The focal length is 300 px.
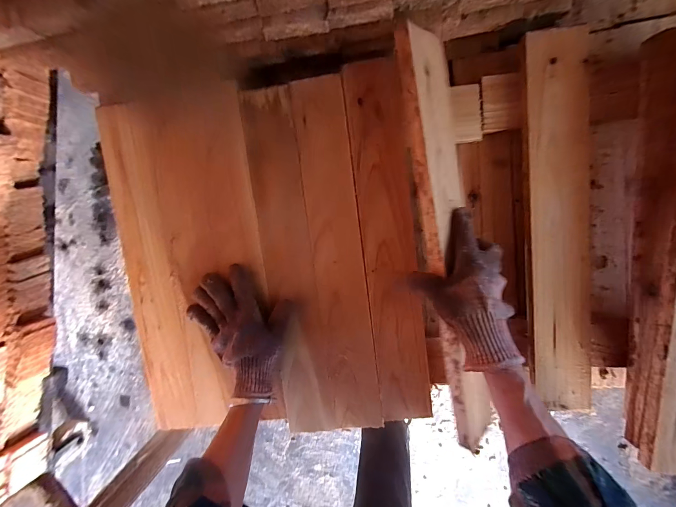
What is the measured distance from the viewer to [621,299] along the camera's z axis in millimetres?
412

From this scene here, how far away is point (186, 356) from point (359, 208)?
1.129 ft

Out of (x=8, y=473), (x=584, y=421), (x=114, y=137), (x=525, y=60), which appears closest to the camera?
(x=525, y=60)

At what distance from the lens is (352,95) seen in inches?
15.48

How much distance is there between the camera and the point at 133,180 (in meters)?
0.43

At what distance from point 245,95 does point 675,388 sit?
638mm

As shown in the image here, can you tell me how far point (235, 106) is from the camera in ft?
1.34

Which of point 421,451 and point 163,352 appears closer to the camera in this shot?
point 163,352

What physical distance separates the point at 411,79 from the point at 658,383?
0.45m

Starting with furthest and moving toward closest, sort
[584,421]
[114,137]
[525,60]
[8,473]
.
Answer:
[584,421]
[8,473]
[114,137]
[525,60]

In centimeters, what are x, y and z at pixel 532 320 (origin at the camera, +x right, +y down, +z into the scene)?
(26.8, 9.2, 40.7)

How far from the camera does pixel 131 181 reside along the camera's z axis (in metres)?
0.43

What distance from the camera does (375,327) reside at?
42.1 cm

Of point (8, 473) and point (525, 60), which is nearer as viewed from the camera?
point (525, 60)

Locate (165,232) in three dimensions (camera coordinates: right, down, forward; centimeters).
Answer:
(-25.5, -3.2, 43.8)

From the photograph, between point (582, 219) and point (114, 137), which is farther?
point (114, 137)

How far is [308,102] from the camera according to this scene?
1.314 feet

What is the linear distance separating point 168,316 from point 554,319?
55.6cm

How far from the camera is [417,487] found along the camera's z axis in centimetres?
87.2

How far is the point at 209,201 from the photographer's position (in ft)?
1.40

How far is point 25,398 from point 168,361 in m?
0.57

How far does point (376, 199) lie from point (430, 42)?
0.620ft

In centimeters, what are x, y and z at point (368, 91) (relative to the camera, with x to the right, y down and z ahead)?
(4.1, -21.4, 39.1)
